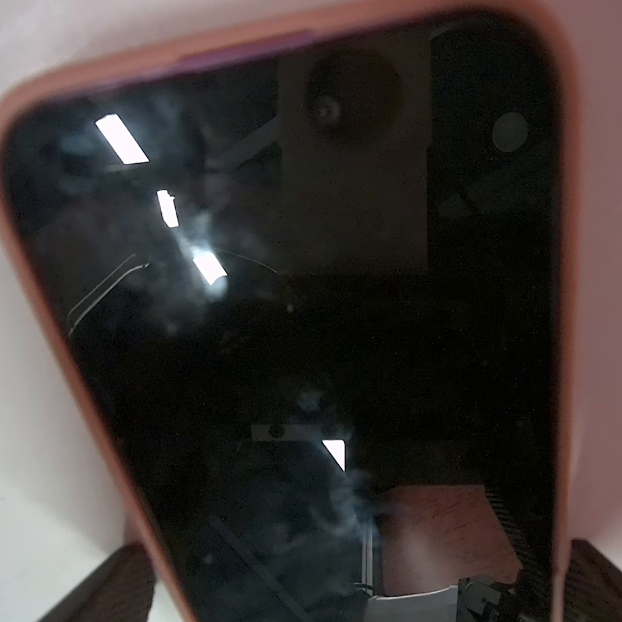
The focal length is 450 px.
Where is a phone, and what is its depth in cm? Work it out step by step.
Pixel: (239, 365)
Opposite edges: (55, 354), (570, 346)
Span in the image = sqrt((570 - 55)**2 + (354 - 346)**2) = 515 px
Real span ~ 8.8 cm
Distance from the camera = focal length * real span / span in the image = 450 * 8.8 / 515 = 7.7 cm
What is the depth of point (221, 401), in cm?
7.8
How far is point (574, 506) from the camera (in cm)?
9.4
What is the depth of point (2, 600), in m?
0.100
